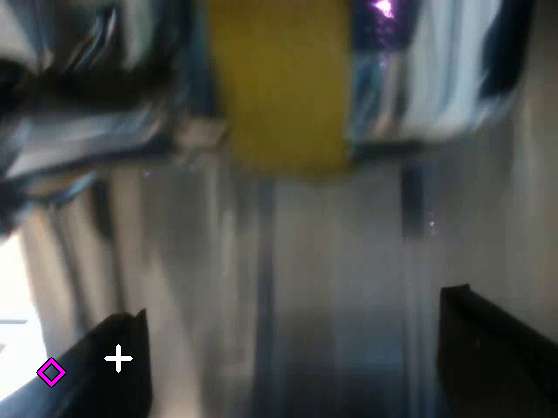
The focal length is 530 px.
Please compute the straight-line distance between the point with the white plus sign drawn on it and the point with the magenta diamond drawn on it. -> 1.2 cm.
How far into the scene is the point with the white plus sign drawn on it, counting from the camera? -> 9.1 cm.
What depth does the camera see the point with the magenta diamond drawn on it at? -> 8.1 cm.
